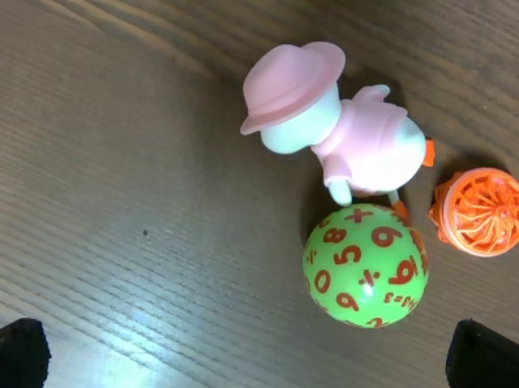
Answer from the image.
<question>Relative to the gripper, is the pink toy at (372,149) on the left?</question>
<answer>no</answer>
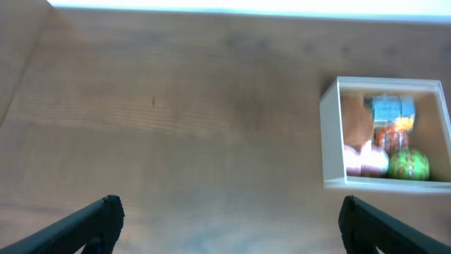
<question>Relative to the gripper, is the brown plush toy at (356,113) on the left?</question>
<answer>no</answer>
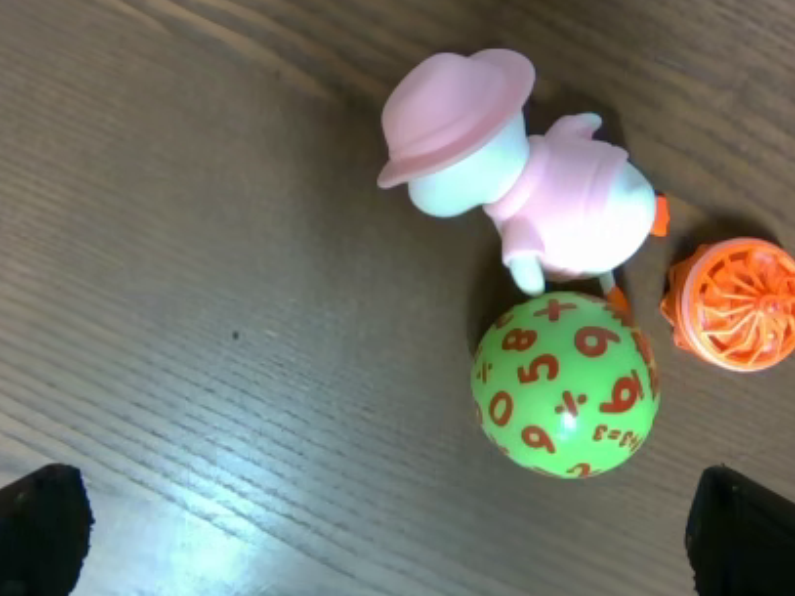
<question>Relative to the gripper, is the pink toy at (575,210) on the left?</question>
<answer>no</answer>
